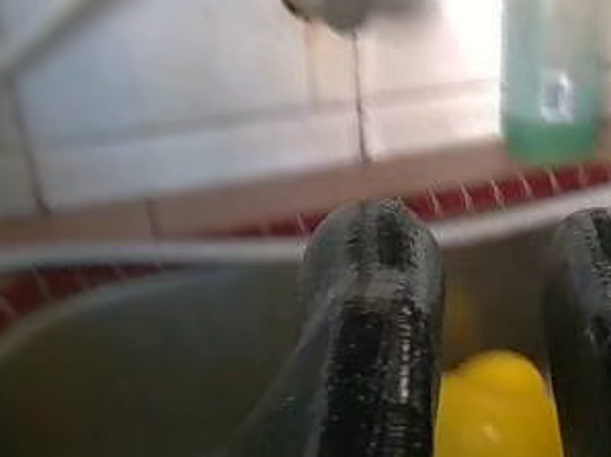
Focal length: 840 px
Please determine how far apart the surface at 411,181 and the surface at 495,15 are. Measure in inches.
5.0 in
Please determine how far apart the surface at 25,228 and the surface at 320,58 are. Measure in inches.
7.6 in
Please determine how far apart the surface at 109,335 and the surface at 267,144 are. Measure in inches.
6.1 in
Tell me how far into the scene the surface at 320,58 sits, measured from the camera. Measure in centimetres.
50.3 cm
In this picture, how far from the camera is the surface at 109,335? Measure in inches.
16.9 in
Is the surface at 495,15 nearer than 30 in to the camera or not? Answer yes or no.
Yes
